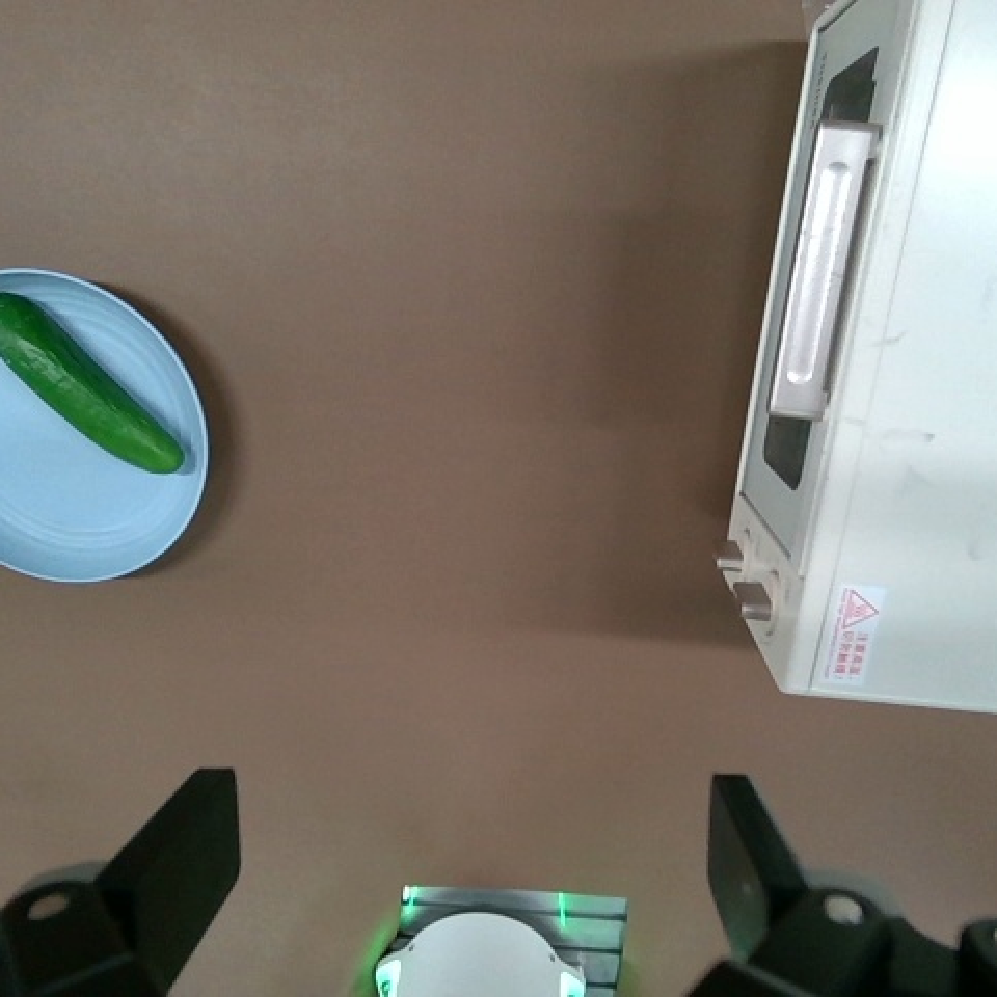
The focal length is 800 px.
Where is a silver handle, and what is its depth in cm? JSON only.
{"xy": [846, 144], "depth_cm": 35.3}
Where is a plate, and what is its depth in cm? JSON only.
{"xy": [52, 507], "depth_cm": 60.1}
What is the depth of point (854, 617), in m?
0.399
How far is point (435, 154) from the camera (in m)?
0.529
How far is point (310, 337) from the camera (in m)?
0.565
